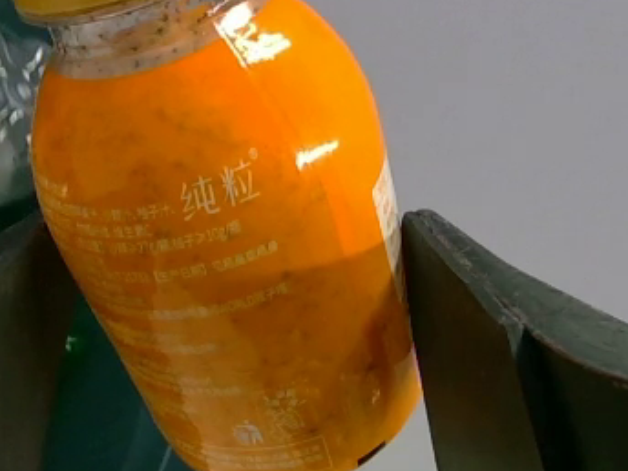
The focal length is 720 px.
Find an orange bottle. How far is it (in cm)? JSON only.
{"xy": [218, 188], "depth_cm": 10.0}
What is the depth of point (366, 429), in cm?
12.6
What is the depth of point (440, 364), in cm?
11.8
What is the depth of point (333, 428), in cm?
12.2
